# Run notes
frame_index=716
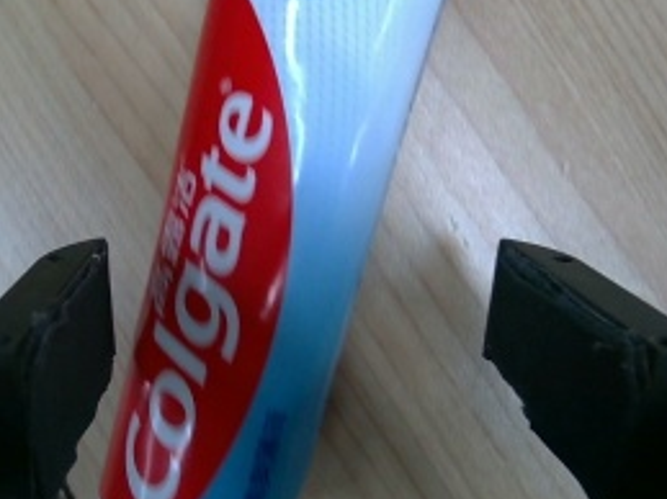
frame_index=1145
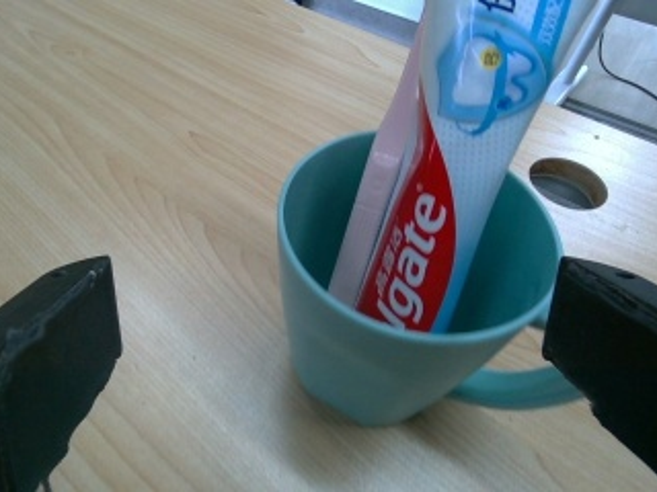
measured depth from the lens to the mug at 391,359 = 128 millimetres
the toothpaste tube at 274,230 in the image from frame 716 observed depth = 92 millimetres
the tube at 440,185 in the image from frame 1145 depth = 130 millimetres
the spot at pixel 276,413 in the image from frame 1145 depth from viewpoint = 197 millimetres
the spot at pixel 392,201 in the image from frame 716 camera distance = 124 millimetres
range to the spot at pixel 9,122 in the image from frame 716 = 120 millimetres
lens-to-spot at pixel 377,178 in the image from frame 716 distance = 101 millimetres
